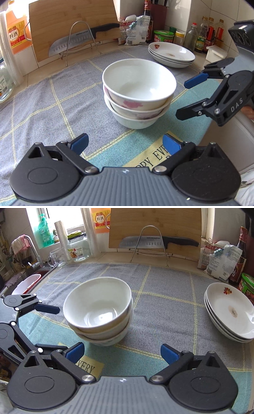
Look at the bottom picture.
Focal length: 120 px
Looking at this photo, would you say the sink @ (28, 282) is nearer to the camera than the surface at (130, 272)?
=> no
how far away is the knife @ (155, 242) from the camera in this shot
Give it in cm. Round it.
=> It's 34 centimetres away.
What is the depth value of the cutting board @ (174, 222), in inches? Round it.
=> The cutting board @ (174, 222) sits about 11 inches away.
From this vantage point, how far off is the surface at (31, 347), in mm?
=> The camera is 116 millimetres from the surface at (31, 347).
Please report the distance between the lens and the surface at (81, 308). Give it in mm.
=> I'd estimate 205 millimetres.
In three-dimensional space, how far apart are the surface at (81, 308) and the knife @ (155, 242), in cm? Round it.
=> It comes to 34 centimetres.
